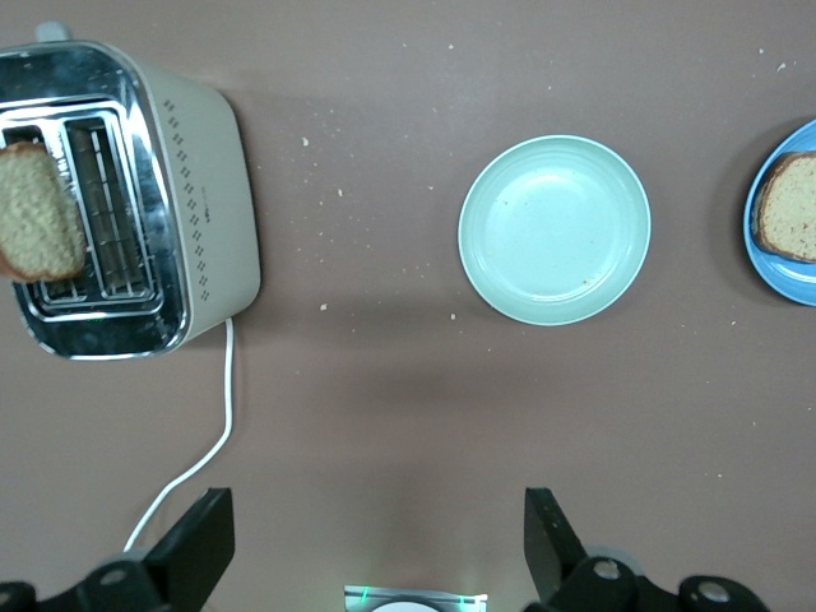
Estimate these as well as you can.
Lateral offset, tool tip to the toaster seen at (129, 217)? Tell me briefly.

213 mm left, roughly.

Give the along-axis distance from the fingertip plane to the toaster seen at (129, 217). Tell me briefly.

233 mm along the approach axis.

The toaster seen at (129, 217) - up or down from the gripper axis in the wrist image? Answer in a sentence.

Head up to aim at the toaster seen at (129, 217).

